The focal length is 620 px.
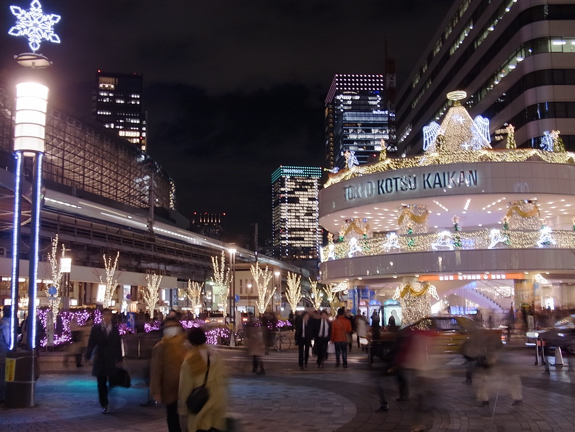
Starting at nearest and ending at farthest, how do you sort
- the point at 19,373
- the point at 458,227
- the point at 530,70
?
the point at 19,373 → the point at 458,227 → the point at 530,70

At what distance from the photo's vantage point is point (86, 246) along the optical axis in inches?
2272

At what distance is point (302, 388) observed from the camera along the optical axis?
527 inches

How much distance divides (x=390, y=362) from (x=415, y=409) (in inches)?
37.6

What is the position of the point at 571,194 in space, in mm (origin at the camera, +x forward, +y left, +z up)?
(31188, -14277, 1101)

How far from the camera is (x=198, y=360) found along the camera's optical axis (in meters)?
5.37

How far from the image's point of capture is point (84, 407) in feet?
35.7

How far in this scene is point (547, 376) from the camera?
598 inches

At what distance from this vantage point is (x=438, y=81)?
2827 inches

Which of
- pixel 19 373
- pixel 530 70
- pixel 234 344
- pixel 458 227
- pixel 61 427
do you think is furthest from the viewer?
pixel 530 70

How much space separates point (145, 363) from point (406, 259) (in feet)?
74.7

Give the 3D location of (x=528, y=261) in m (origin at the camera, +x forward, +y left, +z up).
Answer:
(30.47, -11.82, -2.25)

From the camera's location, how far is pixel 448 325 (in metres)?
20.1

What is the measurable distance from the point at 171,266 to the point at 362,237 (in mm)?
45429

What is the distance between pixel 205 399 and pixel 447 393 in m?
8.55

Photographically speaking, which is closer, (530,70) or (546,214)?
(546,214)

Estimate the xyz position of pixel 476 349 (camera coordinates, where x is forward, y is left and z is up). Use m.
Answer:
(11.16, -3.39, -2.40)

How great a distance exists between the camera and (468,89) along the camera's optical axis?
62875 millimetres

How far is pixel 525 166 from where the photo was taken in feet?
101

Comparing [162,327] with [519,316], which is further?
[519,316]

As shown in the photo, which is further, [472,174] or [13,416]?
[472,174]

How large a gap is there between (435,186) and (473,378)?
60.1 feet

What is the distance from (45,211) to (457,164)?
32.8m
